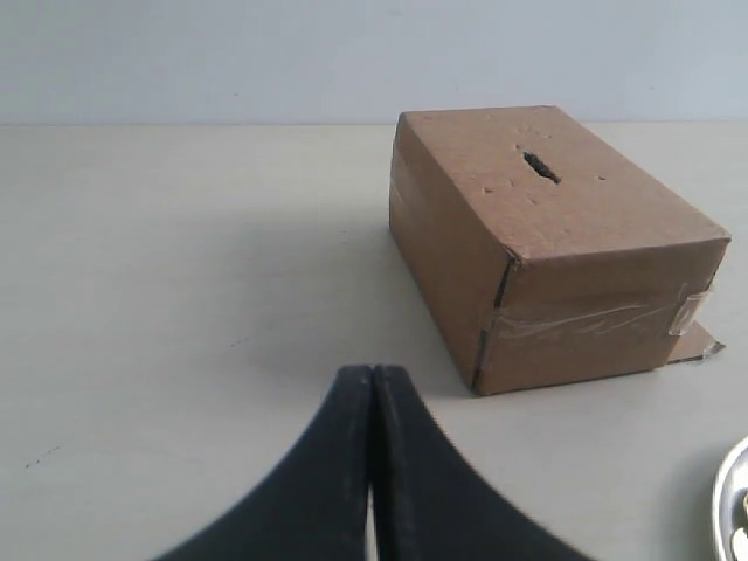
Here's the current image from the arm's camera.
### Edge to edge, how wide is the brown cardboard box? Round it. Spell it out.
twenty-one centimetres

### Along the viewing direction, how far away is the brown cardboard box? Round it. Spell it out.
twenty-nine centimetres

